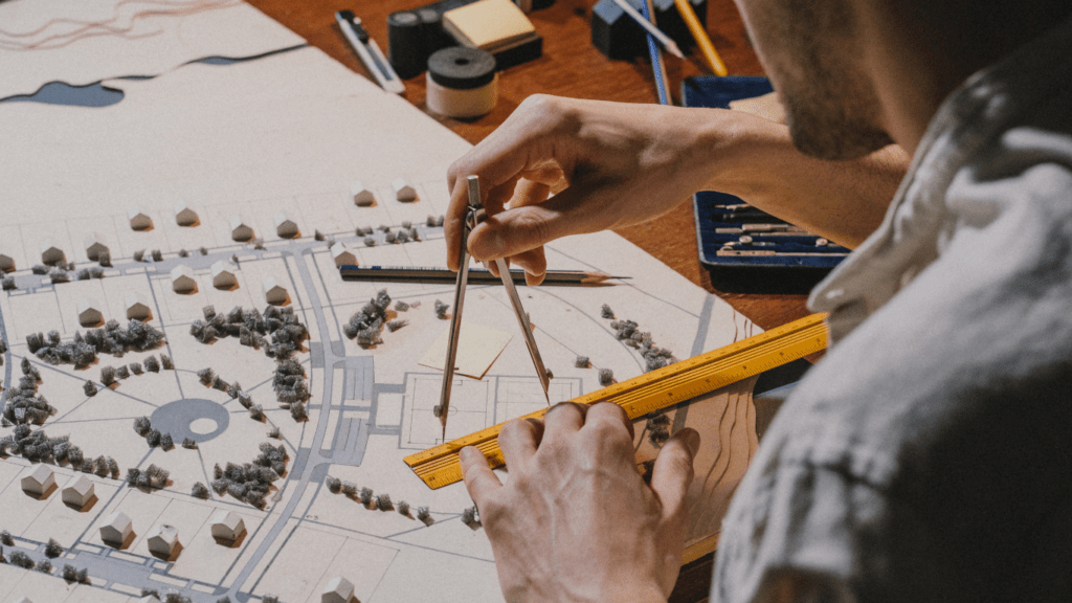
The spot at <80, 309> sits 59.7 centimeters from the camera.
The camera sees the yellow sticky note at pixel <469, 350> at a depth of 59.8 centimeters.
From the lens, the blue drafting tool case at pixel <747, 226> is about 65.2 centimeters away.
From the look of it, the yellow ruler at pixel <649, 388> is 57.5 centimeters from the camera.
The drafting compass at pixel <459, 298> sits 53.4 centimeters from the camera.
As for the pencil at pixel <472, 277> and the spot at <539, 473>, the farther away is the pencil at pixel <472, 277>.
